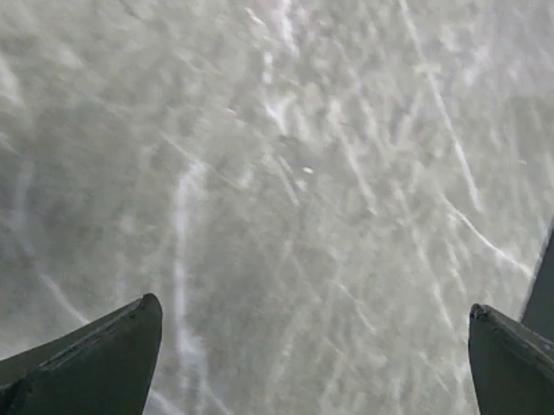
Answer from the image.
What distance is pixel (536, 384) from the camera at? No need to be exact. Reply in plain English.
From the lens, pixel (536, 384) is about 4 inches away.
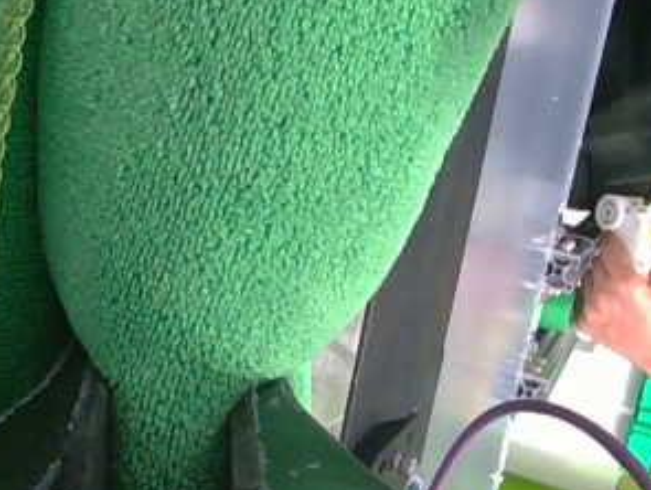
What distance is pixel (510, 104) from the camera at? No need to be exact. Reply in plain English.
From the lens, pixel (510, 104) is about 18 inches away.
